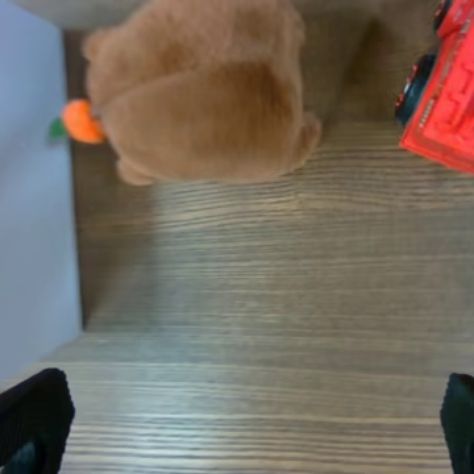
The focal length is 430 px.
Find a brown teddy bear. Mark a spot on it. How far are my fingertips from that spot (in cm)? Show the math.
Where the fingertips would meet: pixel (254, 392), depth ≈ 9.5 cm
Brown teddy bear: pixel (196, 94), depth ≈ 15.7 cm
Forward = object depth − fingertip depth = 15.7 − 9.5 = 6.2 cm
Right of the fingertips ≈ -2.1 cm
Down from the fingertips ≈ -8.7 cm
Total distance = √(forward² + right² + down²) = √(6.2² + (-2.1)² + (-8.7)²) = 10.9 cm
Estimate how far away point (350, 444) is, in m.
0.253
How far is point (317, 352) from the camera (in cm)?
24.9
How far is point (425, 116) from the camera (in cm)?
16.4
